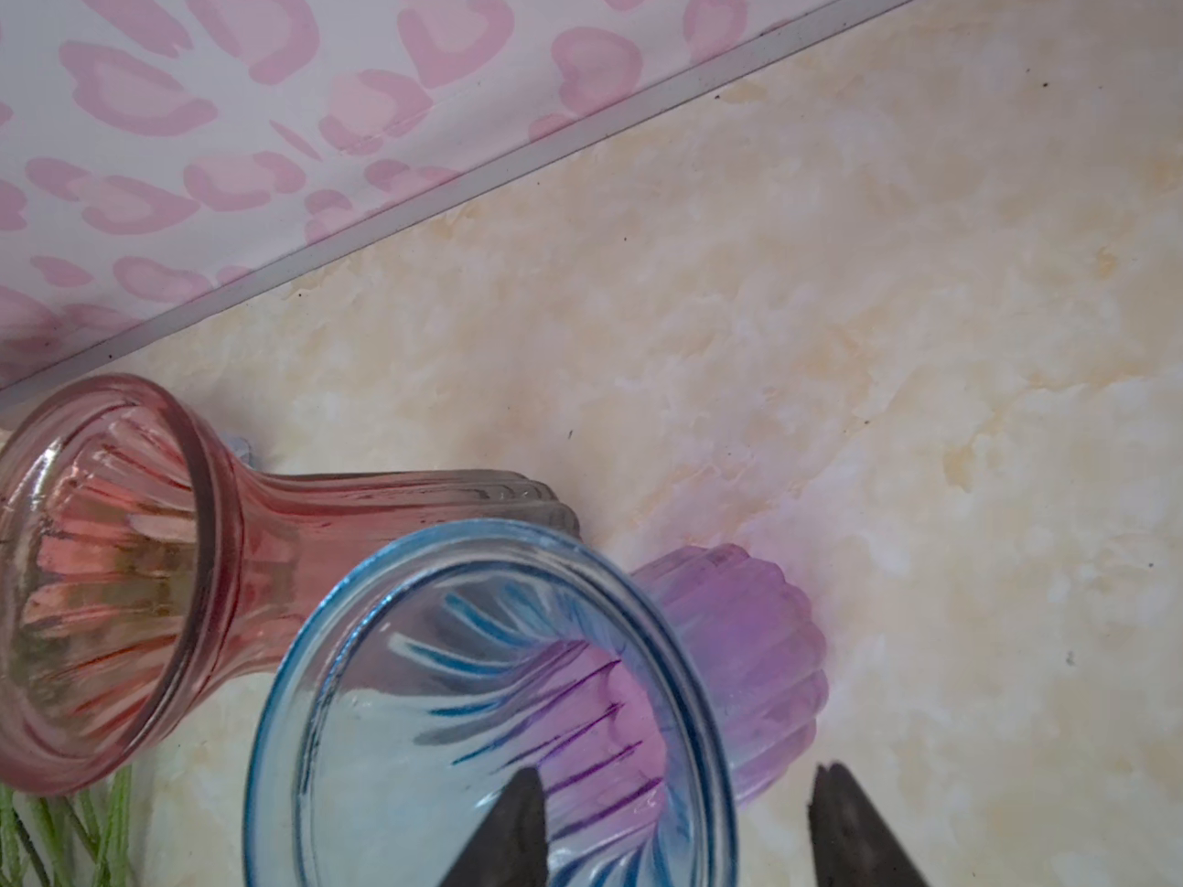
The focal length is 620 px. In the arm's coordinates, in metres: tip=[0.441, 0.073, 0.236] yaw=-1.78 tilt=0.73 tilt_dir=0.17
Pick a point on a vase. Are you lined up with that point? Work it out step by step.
Vase: pixel (146, 565)
Where the gripper would land, going straight down: (810, 654)
Gap right in the image ≈ -0.183 m
Gap up in the image ≈ 0.037 m
Image right, in the arm's axes = (cos(yaw), sin(yaw)) = (cos(-1.78), sin(-1.78)) = (-0.208, -0.978)
Image up, in the arm's axes = (-sin(yaw), cos(yaw)) = (0.978, -0.208)
Move = gap right × image right + gap up × image up = -0.183 × (-0.208, -0.978) + 0.037 × (0.978, -0.208) = (0.074, 0.171) m
New position = tip + move = (0.441, 0.073) + (0.074, 0.171) = (0.515, 0.244) m
Distance to move = √(0.074² + 0.171²) = 0.186 m
Lined up (within 0.02 m)? 0.186 ≥ 0.02, so no
